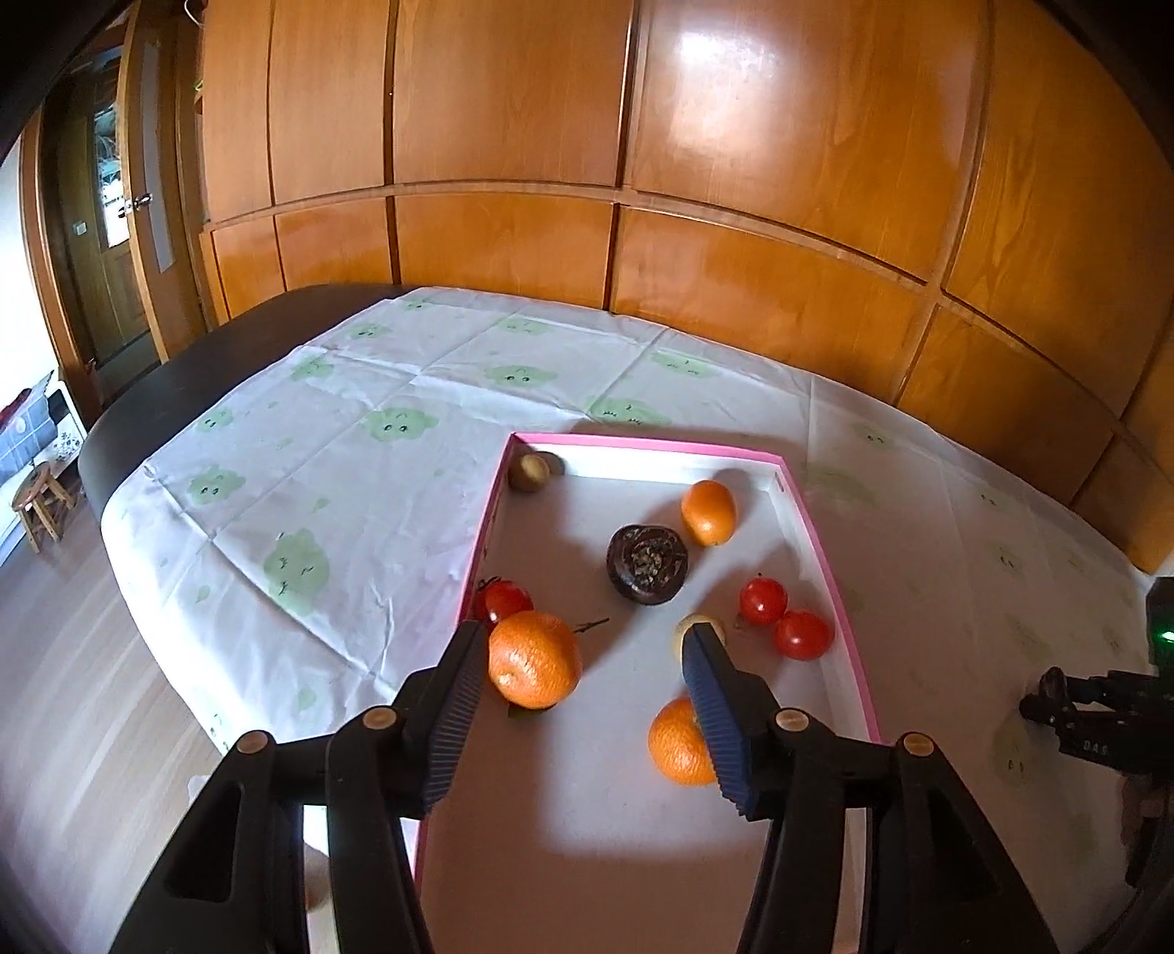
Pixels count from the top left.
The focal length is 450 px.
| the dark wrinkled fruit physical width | 1.6 in |
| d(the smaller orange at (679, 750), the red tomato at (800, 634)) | 3.6 in |
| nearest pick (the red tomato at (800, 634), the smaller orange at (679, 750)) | the smaller orange |
